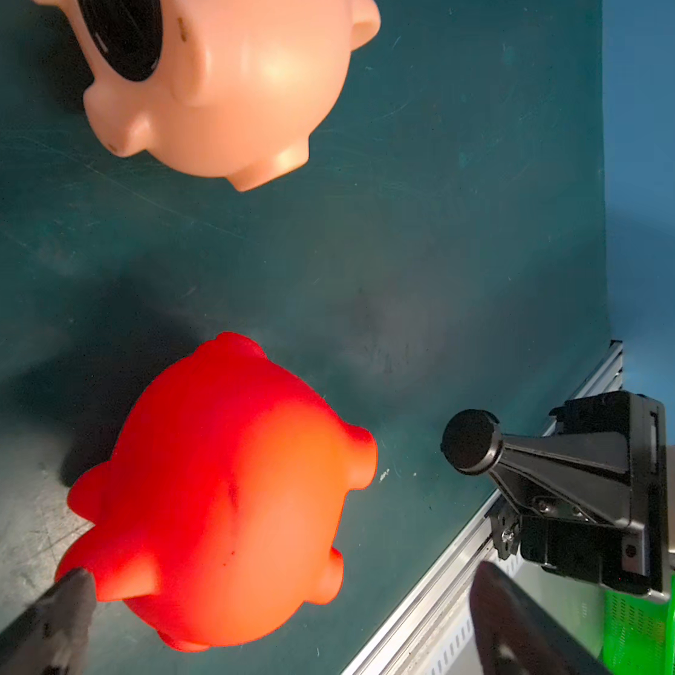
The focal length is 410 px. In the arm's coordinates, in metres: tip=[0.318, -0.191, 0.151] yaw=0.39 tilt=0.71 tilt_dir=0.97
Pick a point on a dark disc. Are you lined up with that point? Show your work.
Dark disc: pixel (117, 11)
Going straight down, the gripper lands at: (188, 469)
Gap right in the image ~ -0.012 m
Gap up in the image ~ 0.141 m
Image right, in the arm's axes = (cos(yaw), sin(yaw)) = (cos(0.39), sin(0.39)) = (0.925, 0.380)
Image up, in the arm's axes = (-sin(yaw), cos(yaw)) = (-0.380, 0.925)
Move = gap right * image right + gap up * image up = -0.012 * (0.925, 0.380) + 0.141 * (-0.380, 0.925) = (-0.065, 0.126) m
Goal = tip + move = (0.318, -0.191) + (-0.065, 0.126) = (0.253, -0.065) m
Distance to move = sqrt((-0.065)**2 + 0.126**2) = 0.142 m
Lined up (within 0.02 m)? 0.142 >= 0.02, so no
